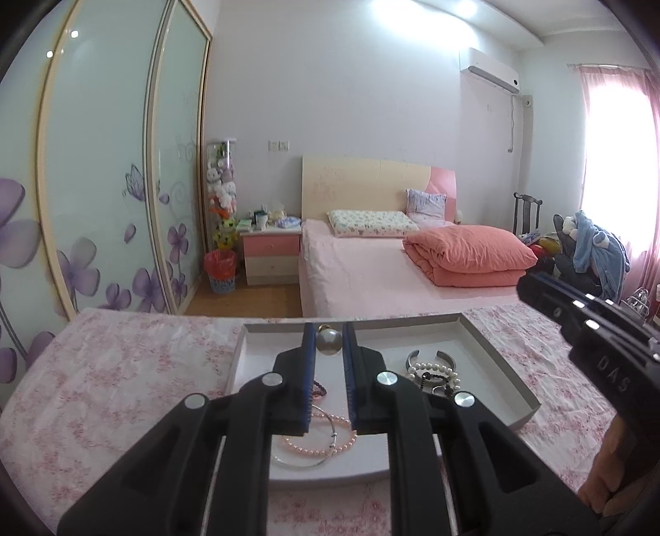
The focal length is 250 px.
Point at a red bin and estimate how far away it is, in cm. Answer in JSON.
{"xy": [220, 270], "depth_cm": 178.3}
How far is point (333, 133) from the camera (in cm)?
195.5
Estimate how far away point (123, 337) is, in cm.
29.3
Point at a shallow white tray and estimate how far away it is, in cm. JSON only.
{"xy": [497, 356], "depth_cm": 26.6}
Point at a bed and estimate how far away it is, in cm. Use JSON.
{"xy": [371, 268], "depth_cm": 134.0}
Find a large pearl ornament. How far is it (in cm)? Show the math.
Position in the image: (328, 343)
Endpoints: (329, 325), (329, 355)
Apparent size = 355 − 325 = 30 px
Real size ≈ 1.5 cm
Depth = focal length × real size ÷ apparent size = 250 × 1.5 ÷ 30 = 12.5 cm
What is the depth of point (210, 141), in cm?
174.1
